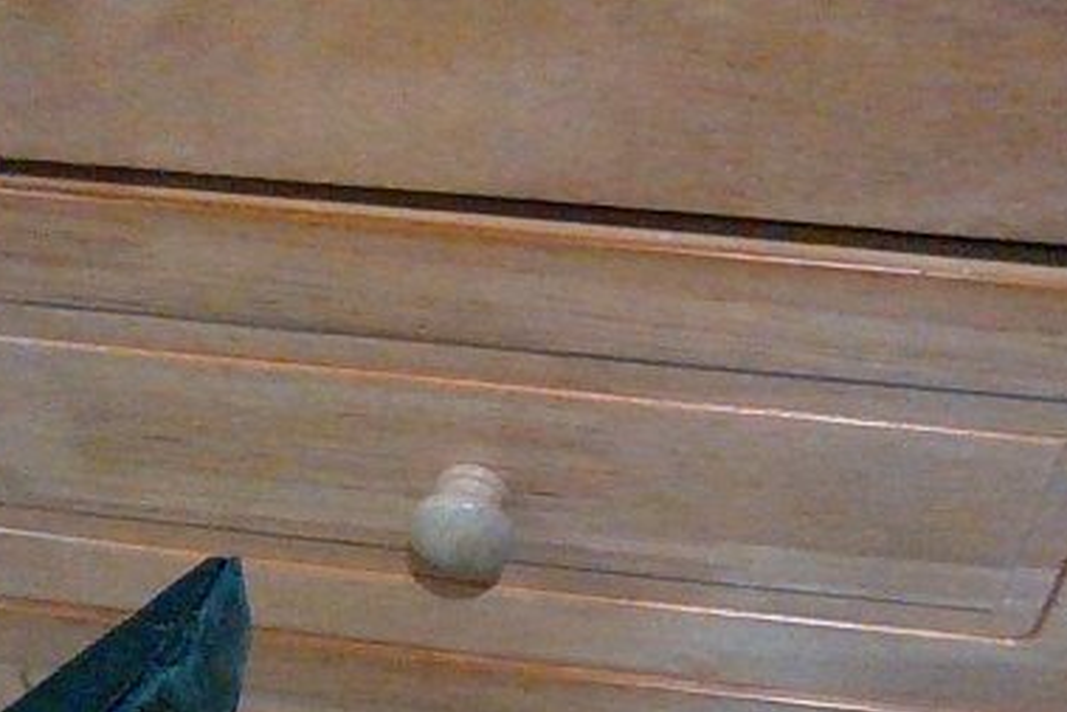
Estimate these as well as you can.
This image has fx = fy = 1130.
Prompt: Could you tell me whether the knob seen at [457, 522] would fit into a gap 0.06 m wide? Format: JSON
Response: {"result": true}

